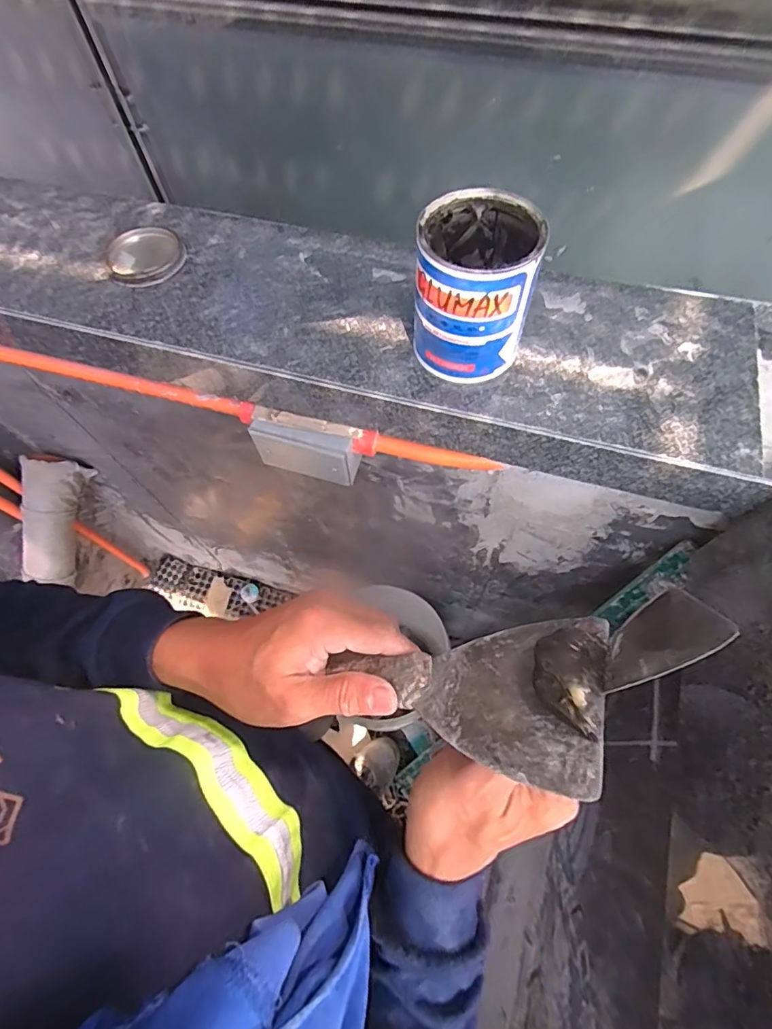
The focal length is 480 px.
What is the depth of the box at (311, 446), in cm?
56.7
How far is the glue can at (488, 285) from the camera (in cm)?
43.1
